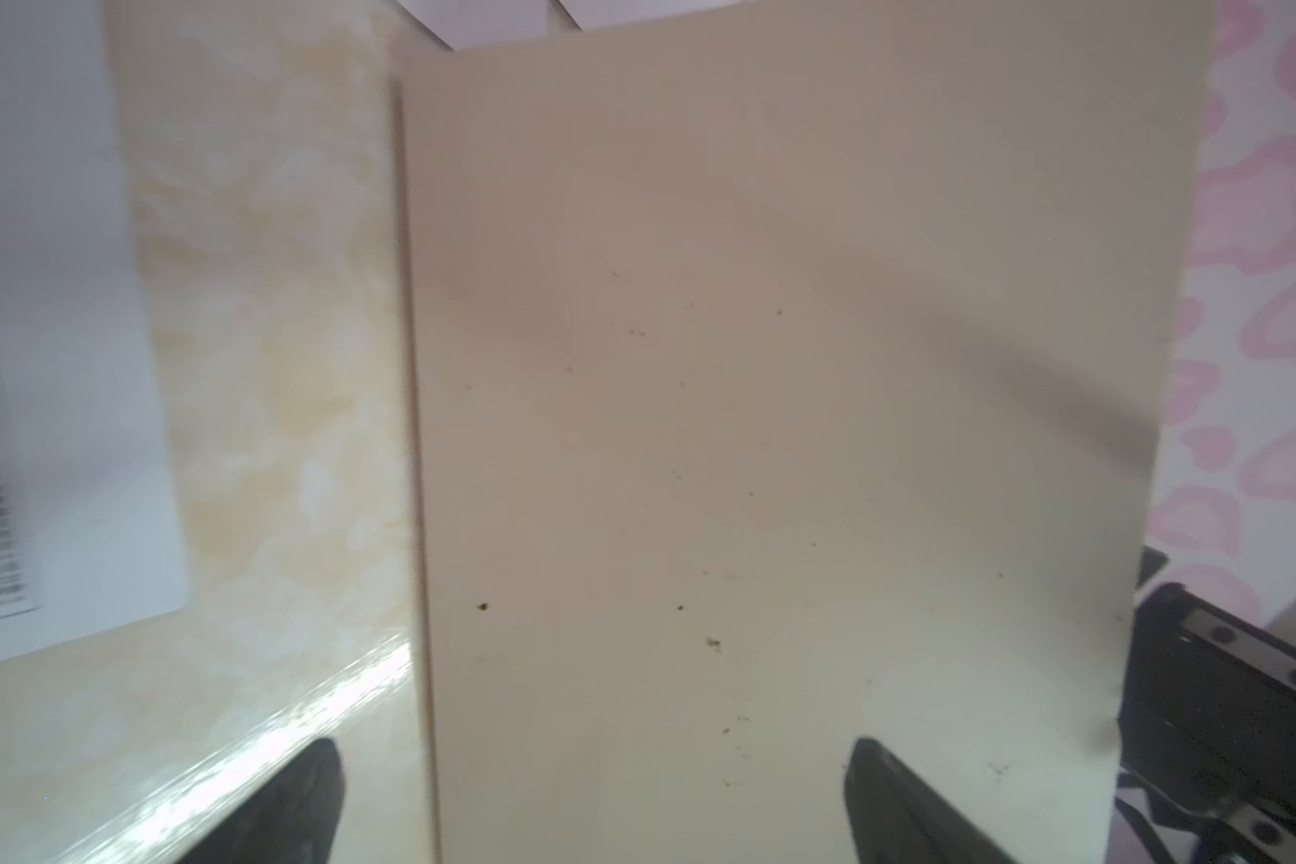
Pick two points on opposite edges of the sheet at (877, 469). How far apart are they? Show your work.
Real size ≈ 23.1 cm
Edge pixels: (422, 469), (1150, 469)
Size in the image = 1150 − 422 = 728 px
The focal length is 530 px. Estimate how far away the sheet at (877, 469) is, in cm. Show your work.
Distance = focal length × real size ÷ size in the image = 530 × 23.1 ÷ 728 = 16.8 cm
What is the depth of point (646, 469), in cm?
18.3
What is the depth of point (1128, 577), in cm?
15.6
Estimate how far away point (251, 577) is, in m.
0.160
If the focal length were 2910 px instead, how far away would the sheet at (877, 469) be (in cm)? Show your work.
Distance = focal length × real size ÷ size in the image = 2910 × 23.1 ÷ 728 = 92.3 cm
